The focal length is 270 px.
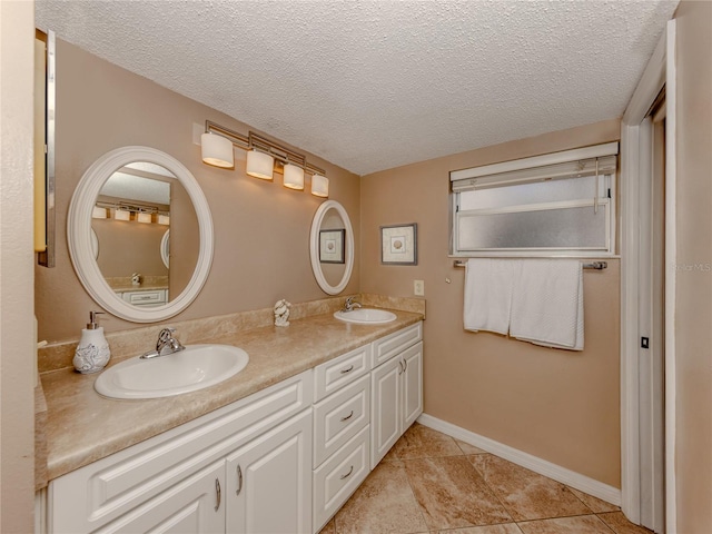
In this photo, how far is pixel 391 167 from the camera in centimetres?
232

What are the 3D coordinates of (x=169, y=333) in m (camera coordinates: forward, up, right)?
(1.19, -0.29, -0.83)

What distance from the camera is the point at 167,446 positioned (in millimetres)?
749

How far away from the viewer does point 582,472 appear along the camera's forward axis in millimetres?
1573

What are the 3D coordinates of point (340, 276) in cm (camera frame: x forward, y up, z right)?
(232, -8, -13)

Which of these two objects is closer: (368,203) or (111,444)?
(111,444)

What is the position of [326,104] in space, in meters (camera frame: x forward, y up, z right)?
(1.38, 0.84, -0.15)

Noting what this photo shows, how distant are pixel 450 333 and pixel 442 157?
4.42 ft

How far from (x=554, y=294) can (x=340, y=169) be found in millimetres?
1801

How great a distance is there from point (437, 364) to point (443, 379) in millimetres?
119

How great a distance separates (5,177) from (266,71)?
98cm

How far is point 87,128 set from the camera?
3.52 ft

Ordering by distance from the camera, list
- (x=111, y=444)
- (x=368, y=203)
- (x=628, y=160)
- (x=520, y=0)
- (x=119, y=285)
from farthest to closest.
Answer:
(x=368, y=203)
(x=628, y=160)
(x=119, y=285)
(x=520, y=0)
(x=111, y=444)

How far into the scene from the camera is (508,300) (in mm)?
1762

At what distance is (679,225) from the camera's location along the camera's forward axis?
82cm

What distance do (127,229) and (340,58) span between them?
3.89ft

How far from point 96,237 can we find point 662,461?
278 centimetres

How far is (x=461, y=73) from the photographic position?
1149 millimetres

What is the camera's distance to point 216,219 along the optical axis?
1477 millimetres

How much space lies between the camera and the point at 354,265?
2.46 metres

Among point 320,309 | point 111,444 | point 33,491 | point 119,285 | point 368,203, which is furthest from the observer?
point 368,203

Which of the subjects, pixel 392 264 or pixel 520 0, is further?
pixel 392 264

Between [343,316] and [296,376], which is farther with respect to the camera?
[343,316]
